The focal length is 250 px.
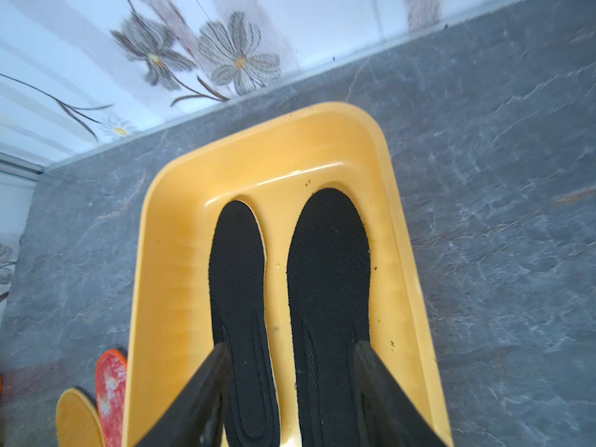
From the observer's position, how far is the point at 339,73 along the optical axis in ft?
0.94

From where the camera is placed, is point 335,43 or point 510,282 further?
point 335,43

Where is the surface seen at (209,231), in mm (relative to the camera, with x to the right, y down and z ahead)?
(-108, 8, 301)

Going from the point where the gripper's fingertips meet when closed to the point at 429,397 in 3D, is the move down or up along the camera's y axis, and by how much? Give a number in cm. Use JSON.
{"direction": "down", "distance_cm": 3.9}

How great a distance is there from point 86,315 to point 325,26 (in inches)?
19.78

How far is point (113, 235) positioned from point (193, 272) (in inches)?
8.00

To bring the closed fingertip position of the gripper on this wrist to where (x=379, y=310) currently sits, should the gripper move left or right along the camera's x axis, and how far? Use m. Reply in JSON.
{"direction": "right", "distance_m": 0.073}

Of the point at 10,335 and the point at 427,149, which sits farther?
the point at 10,335

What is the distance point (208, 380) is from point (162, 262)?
220 mm

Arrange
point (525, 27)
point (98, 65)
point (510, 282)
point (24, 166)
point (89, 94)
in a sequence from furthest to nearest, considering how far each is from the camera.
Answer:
point (24, 166)
point (89, 94)
point (98, 65)
point (525, 27)
point (510, 282)

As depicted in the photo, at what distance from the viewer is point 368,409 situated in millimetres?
84

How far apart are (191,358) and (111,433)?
15.5 centimetres

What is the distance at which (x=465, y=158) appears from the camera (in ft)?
0.73

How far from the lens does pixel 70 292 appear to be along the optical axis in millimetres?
403

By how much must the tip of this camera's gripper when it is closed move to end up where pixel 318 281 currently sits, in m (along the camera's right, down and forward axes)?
(0.023, 0.001, 0.139)

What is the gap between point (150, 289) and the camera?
0.25m

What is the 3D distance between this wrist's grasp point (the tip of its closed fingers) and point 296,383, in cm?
14.8

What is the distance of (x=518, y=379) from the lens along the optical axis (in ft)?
0.60

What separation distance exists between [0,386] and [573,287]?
0.79 m

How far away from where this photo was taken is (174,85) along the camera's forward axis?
13.82 inches

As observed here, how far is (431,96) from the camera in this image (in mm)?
242

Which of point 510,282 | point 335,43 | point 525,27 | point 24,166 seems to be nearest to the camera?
point 510,282

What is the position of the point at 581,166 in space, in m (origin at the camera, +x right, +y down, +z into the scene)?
(0.206, -0.039, 0.192)

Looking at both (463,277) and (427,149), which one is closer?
(463,277)

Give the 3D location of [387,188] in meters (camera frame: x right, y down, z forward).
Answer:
(0.059, -0.022, 0.170)

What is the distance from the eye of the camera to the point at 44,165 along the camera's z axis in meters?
0.56

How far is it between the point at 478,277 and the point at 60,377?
1.830 feet
